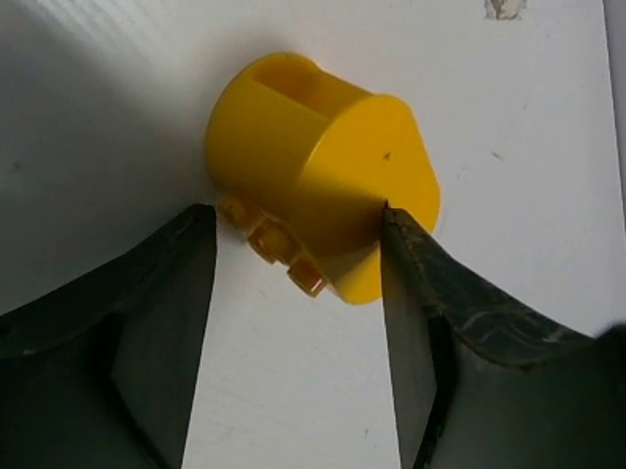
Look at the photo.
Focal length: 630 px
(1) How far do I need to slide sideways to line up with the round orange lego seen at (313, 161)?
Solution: 0.5 cm right
